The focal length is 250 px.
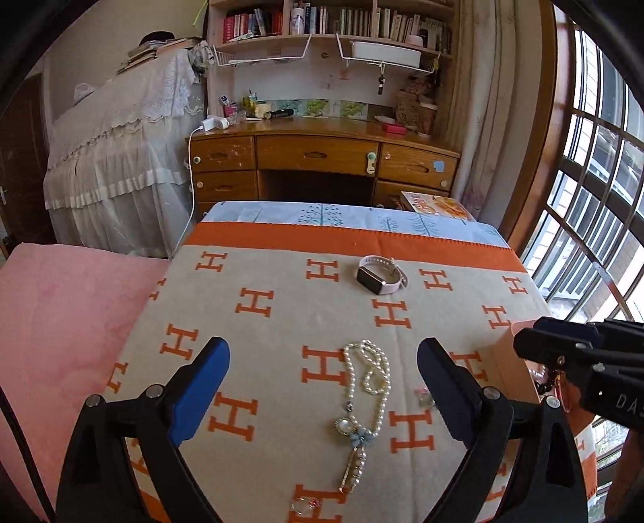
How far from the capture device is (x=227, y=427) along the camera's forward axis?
191 millimetres

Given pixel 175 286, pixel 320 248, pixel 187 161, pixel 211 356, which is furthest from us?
pixel 187 161

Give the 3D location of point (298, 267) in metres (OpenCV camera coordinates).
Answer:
(-0.032, -0.009, 0.360)

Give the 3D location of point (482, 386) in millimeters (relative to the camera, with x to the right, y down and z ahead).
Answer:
(188, 131, 221)

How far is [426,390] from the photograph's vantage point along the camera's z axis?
22.5 cm

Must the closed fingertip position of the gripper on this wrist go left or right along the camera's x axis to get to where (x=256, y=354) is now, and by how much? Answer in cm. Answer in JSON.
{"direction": "left", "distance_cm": 7.0}

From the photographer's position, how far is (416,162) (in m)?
0.868

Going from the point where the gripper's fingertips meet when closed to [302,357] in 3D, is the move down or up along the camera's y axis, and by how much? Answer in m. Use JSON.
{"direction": "down", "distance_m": 0.056}

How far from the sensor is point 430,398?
0.217 metres

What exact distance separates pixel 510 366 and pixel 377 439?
0.178 metres

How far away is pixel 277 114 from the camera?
3.660 ft

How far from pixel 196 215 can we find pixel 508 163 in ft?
4.729

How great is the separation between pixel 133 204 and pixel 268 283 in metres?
1.164

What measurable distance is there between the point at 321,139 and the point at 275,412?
923 millimetres

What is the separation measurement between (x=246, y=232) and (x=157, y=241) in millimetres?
1054

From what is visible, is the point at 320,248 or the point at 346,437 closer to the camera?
the point at 346,437

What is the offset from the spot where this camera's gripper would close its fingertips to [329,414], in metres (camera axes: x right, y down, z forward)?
(0.009, 0.100, 0.079)

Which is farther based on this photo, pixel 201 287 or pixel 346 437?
pixel 201 287

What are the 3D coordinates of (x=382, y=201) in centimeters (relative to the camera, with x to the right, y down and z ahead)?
(26.6, -30.6, 100.4)

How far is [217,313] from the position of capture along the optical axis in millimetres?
292

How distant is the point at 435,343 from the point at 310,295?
0.228 meters

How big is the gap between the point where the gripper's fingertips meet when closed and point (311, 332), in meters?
0.153

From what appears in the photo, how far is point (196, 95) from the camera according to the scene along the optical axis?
894mm

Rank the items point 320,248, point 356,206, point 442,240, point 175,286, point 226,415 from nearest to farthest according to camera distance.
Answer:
1. point 226,415
2. point 175,286
3. point 320,248
4. point 442,240
5. point 356,206

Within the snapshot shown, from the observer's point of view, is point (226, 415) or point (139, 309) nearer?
point (226, 415)

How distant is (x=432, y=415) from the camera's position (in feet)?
0.668

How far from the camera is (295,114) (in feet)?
4.025
